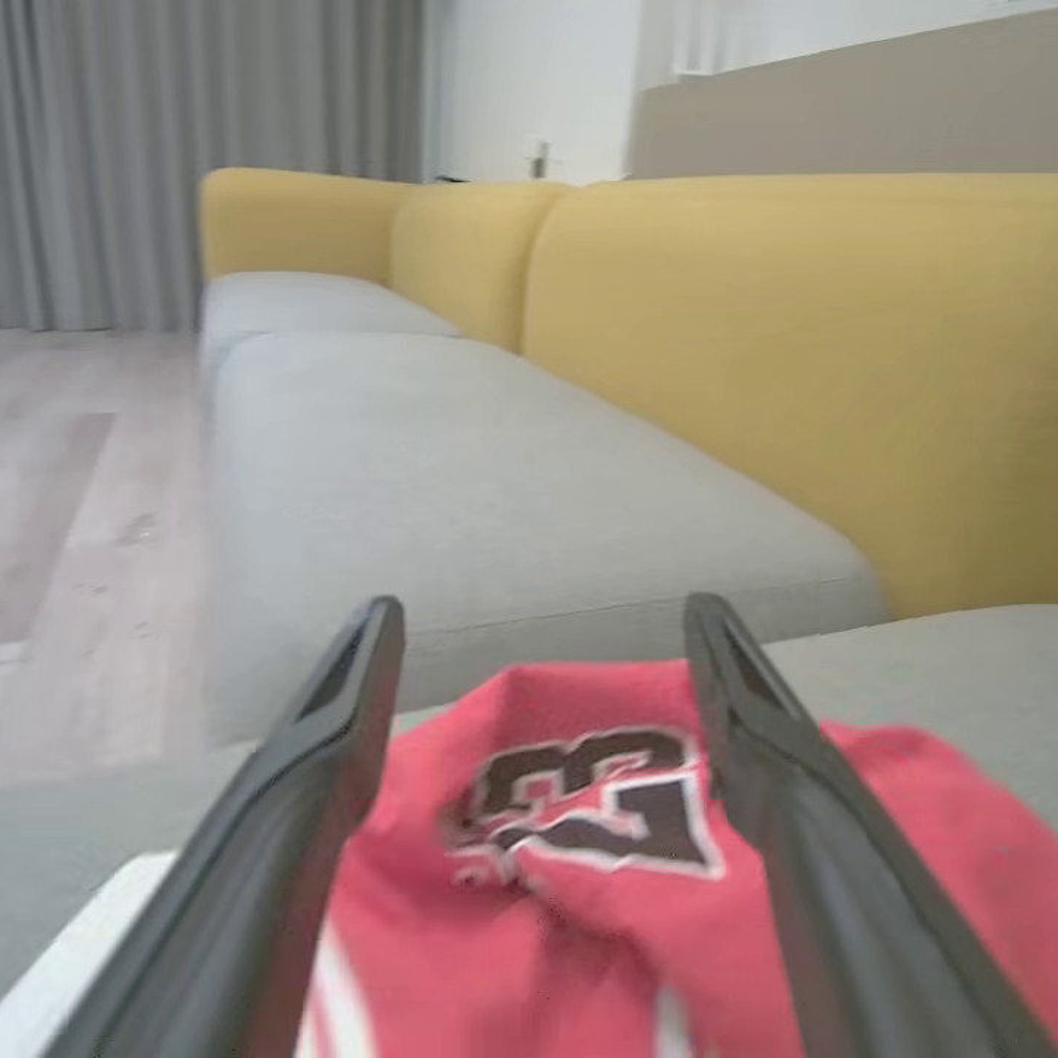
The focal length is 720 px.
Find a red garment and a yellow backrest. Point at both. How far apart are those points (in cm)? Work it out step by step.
Red garment: at (547, 905), depth ≈ 20.4 cm
Yellow backrest: at (945, 347), depth ≈ 63.3 cm
Offset in the image plane ≈ 46.3 cm
Depth offset = 63.3 − 20.4 = 42.9 cm
Distance = √(offset in the image plane² + depth offset²) = √(46.3² + 42.9²) = 63.1 cm
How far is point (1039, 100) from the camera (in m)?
0.827
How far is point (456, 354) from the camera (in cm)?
119.8
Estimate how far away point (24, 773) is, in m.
0.758
